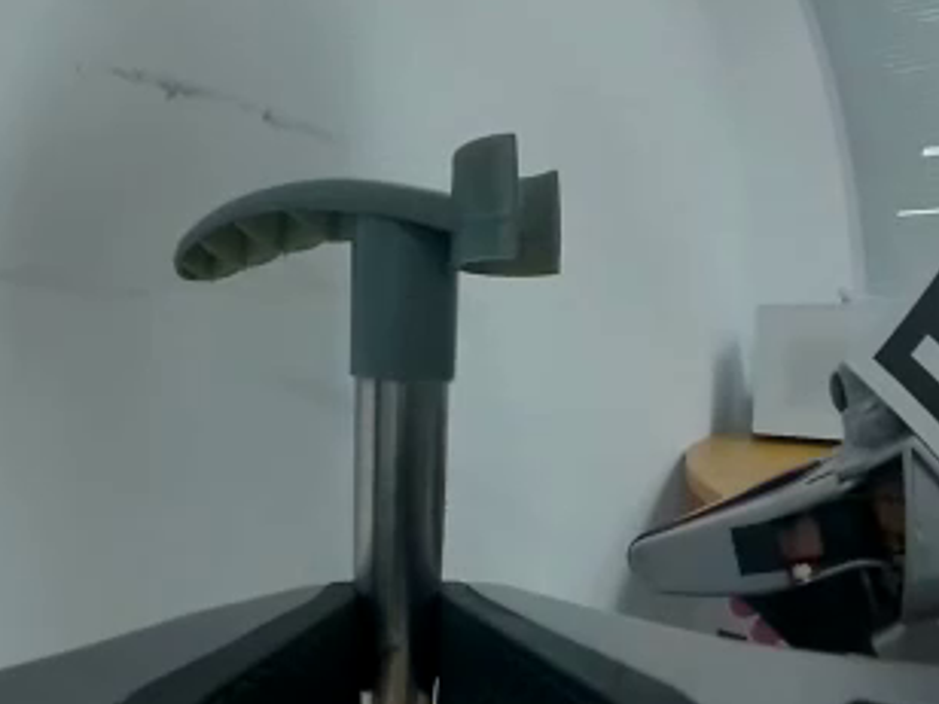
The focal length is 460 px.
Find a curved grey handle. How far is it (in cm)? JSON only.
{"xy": [498, 227], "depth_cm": 8.2}
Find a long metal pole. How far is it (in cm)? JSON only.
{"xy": [400, 416], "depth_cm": 8.9}
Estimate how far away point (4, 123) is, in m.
0.151
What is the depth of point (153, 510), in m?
0.200
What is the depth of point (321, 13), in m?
0.252
